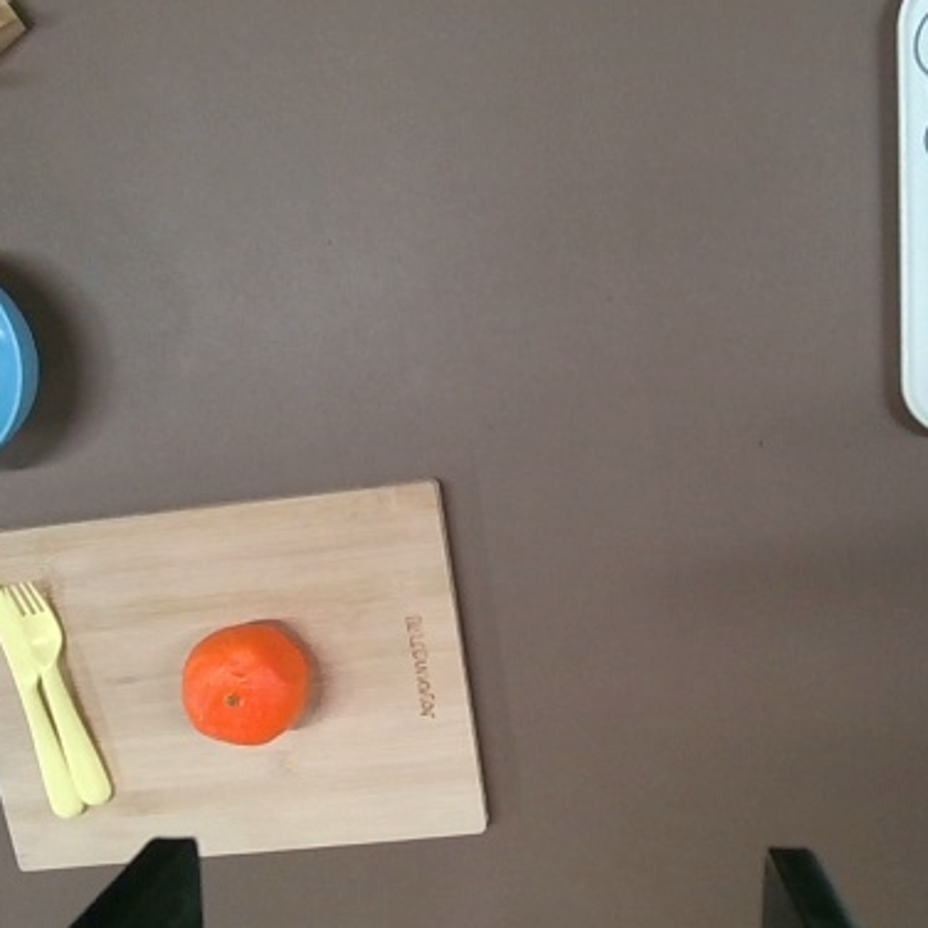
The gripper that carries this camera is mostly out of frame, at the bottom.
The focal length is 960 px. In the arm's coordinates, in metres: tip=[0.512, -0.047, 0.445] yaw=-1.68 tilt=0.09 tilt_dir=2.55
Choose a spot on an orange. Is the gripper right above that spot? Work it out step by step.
Orange: pixel (248, 675)
Going straight down, the gripper lands at: (557, 516)
Offset right in the picture ≈ -0.182 m
Offset up in the picture ≈ -0.082 m
Picture right, in the arm's axes = (cos(yaw), sin(yaw)) = (cos(-1.68), sin(-1.68)) = (-0.109, -0.994)
Picture up, in the arm's axes = (-sin(yaw), cos(yaw)) = (0.994, -0.109)
Move = offset right · picture right + offset up · picture up = -0.182 · (-0.109, -0.994) + (-0.082) · (0.994, -0.109) = (-0.062, 0.190) m
New position = tip + move = (0.512, -0.047) + (-0.062, 0.190) = (0.450, 0.143) m
Distance to move = √((-0.062)² + 0.190²) = 0.200 m
Lined up (within 0.02 m)? 0.200 ≥ 0.02, so no
